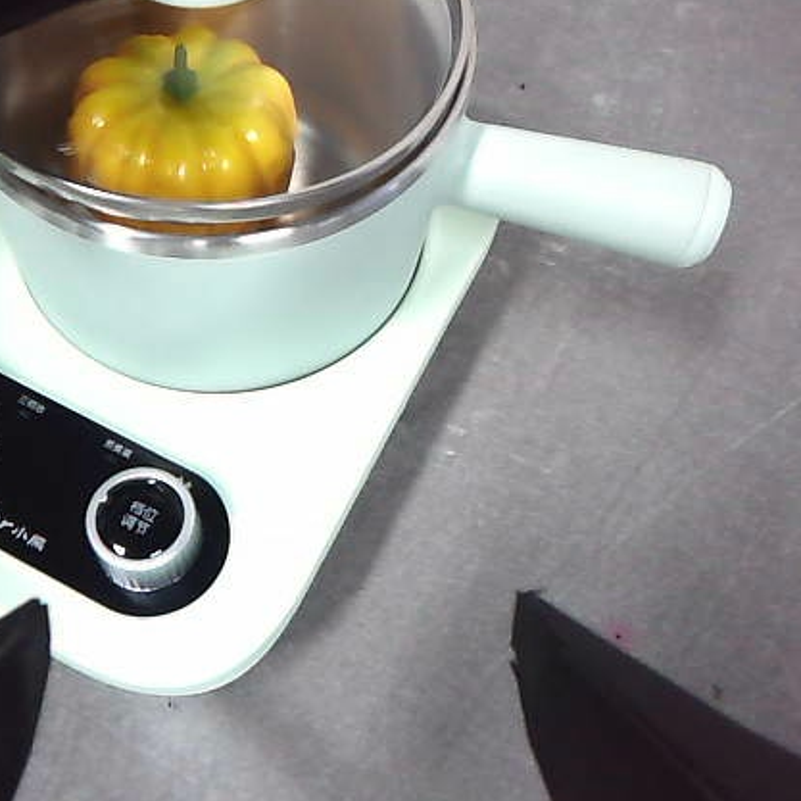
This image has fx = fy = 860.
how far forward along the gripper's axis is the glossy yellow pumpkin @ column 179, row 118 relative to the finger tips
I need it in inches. Roughly 7.5 inches.
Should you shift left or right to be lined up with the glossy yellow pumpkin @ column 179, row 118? Left.
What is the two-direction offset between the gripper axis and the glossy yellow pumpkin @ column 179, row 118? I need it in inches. 1.3 inches left and 2.4 inches up.
